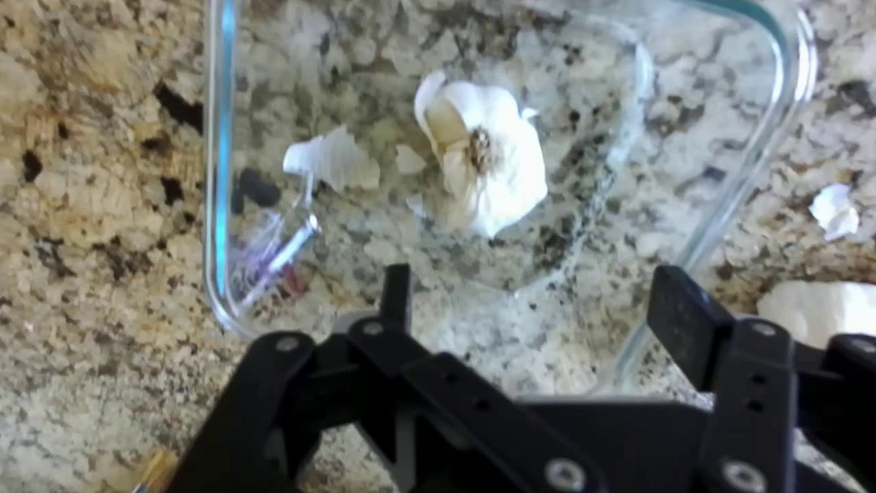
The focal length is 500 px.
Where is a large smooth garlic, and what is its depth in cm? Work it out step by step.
Location: (479, 131)
Edges: (465, 82), (510, 225)
Apparent size = √((510 - 465)² + (225 - 82)²) = 150 px
Real size ≈ 5.5 cm
Distance = focal length · real size / apparent size = 500 · 5.5 / 150 = 18.3 cm
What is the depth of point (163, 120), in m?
0.222
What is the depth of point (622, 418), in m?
0.092
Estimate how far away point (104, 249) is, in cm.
26.1
